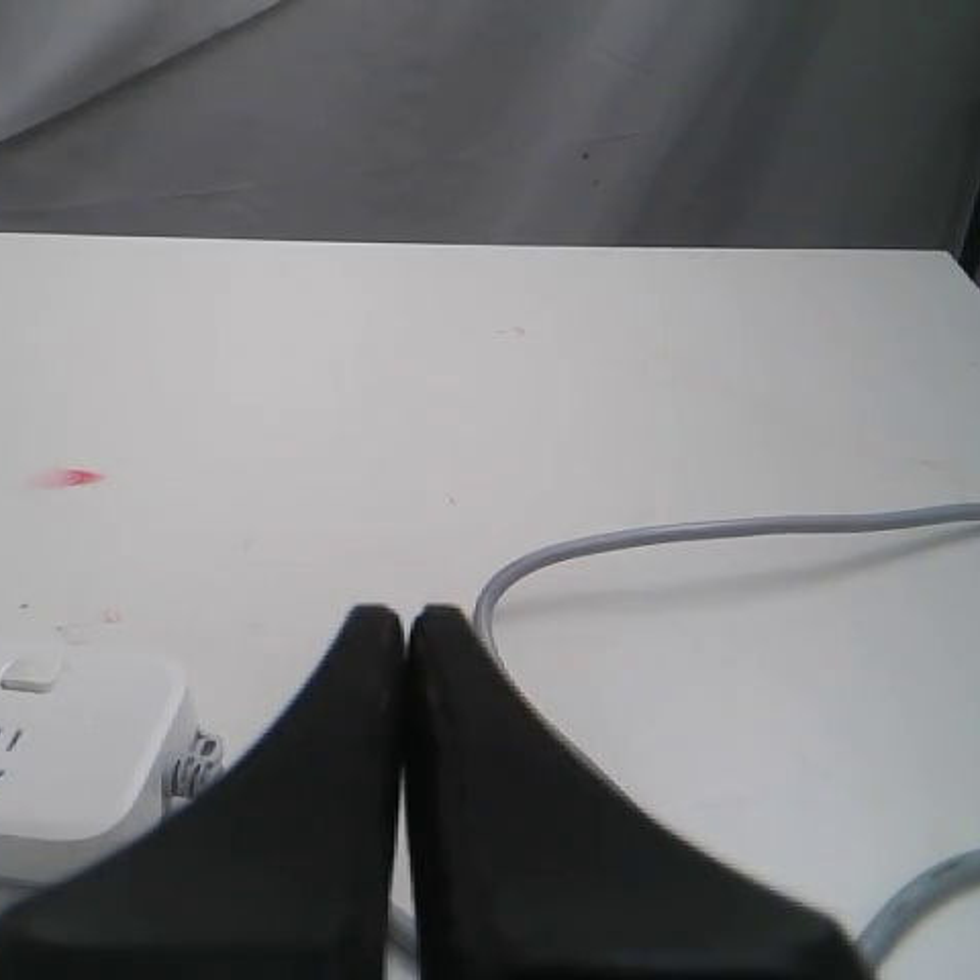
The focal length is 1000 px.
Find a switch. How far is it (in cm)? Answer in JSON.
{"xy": [29, 674], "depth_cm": 31.6}
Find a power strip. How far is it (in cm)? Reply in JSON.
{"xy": [11, 760], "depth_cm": 29.0}
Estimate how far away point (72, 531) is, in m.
0.433
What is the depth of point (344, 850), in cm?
6.6
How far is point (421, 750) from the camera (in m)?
0.095
